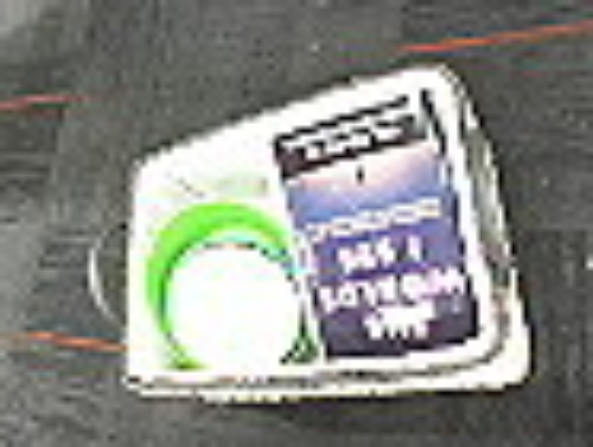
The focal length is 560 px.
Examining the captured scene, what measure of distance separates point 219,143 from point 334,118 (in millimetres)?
160

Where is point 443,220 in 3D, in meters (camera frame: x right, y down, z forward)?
(0.131, -0.003, 0.517)

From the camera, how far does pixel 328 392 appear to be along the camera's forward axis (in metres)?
0.677

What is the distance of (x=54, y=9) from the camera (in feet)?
3.675

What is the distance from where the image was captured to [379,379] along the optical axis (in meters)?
0.500

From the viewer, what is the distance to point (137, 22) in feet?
3.289

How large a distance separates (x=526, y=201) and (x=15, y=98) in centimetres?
96.4

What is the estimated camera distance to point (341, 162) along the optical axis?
0.544 m

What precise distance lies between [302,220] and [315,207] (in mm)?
19

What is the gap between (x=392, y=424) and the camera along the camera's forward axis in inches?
25.06

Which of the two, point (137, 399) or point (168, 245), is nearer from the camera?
point (168, 245)

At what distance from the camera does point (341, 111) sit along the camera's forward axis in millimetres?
590

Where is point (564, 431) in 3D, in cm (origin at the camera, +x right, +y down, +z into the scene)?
(26.2, 20.4, 57.1)

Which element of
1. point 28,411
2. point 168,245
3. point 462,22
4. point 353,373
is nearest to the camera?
point 353,373

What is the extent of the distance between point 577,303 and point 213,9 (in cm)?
69.8

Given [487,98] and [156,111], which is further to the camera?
[156,111]

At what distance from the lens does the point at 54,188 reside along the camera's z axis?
3.189 ft

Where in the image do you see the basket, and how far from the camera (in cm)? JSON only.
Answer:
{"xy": [494, 258], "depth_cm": 48.4}
